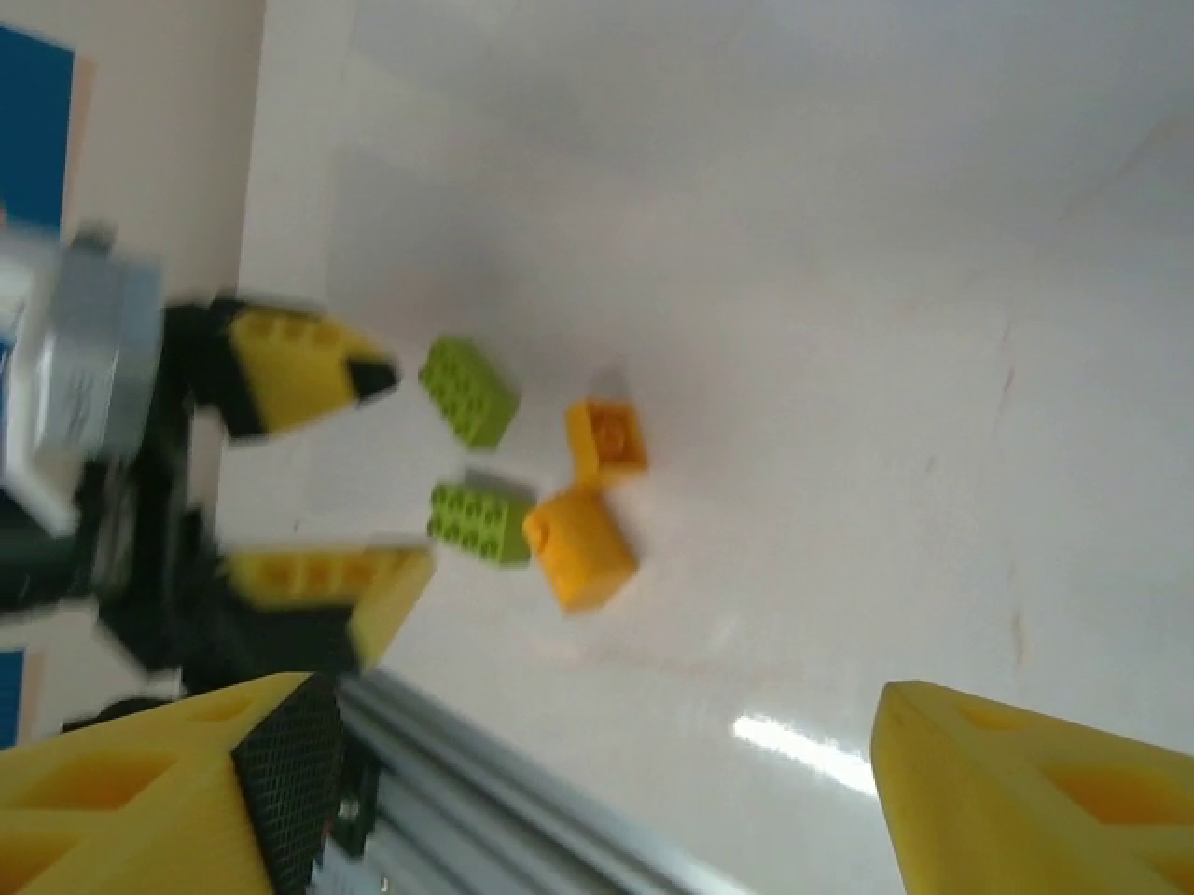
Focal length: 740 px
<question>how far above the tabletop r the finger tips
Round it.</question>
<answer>approx. 17 cm</answer>
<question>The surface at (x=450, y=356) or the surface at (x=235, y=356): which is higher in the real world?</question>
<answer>the surface at (x=235, y=356)</answer>
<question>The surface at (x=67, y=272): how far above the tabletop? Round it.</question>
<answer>approx. 21 cm</answer>
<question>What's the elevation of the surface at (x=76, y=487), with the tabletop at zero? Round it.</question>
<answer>approx. 20 cm</answer>
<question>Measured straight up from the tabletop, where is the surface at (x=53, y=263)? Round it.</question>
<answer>approx. 21 cm</answer>
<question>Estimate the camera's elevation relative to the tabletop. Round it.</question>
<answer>approx. 24 cm</answer>
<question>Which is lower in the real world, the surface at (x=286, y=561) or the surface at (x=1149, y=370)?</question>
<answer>the surface at (x=1149, y=370)</answer>
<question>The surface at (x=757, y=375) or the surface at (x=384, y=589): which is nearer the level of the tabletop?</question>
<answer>the surface at (x=757, y=375)</answer>
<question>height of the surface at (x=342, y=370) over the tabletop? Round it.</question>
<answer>approx. 11 cm</answer>
